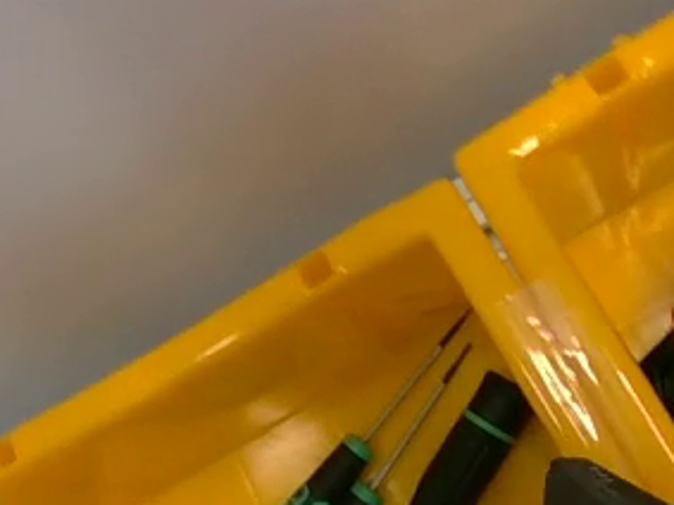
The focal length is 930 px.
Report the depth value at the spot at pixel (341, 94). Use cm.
23.8
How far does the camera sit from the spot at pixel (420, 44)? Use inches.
9.3
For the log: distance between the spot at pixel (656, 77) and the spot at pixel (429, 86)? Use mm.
71
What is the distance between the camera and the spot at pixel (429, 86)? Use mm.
255
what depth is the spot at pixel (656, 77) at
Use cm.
19.7
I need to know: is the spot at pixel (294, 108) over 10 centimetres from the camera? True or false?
True.
